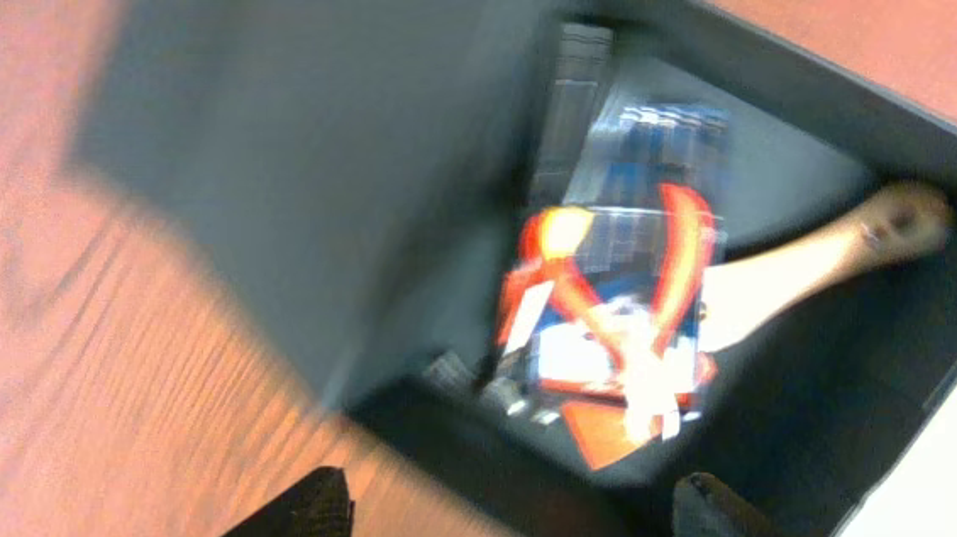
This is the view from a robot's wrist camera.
Prompt: Along the approach axis only, how far from the fingertips to the wooden handle at pixel (890,231), in mm? Format: JSON
Response: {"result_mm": 144}

Prompt: For a straight-on approach to the wooden handle at pixel (890,231), what lateral and vertical repositioning does the gripper need first, in mm? Format: JSON Use signs: + is right and down.
Response: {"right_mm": 154, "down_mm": -1}

